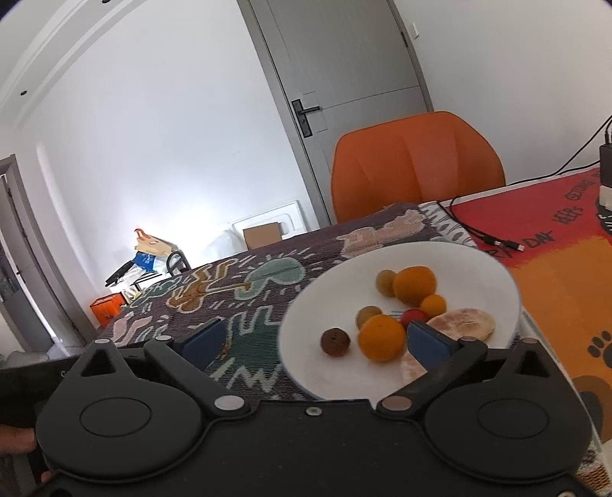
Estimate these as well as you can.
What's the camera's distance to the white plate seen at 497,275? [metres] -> 0.21
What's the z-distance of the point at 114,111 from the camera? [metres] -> 1.50
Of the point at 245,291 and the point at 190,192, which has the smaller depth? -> point at 245,291
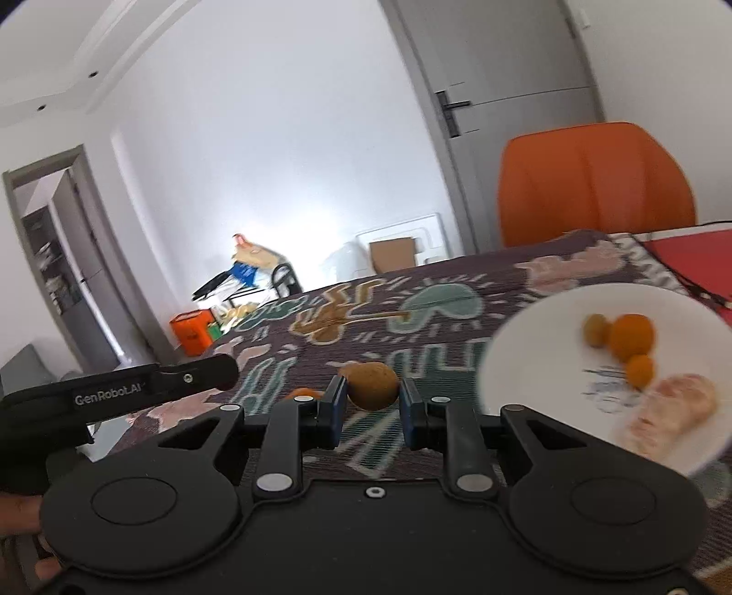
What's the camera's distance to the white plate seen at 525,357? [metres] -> 0.25
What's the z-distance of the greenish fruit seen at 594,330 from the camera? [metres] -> 0.24
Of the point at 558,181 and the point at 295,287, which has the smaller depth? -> point at 558,181
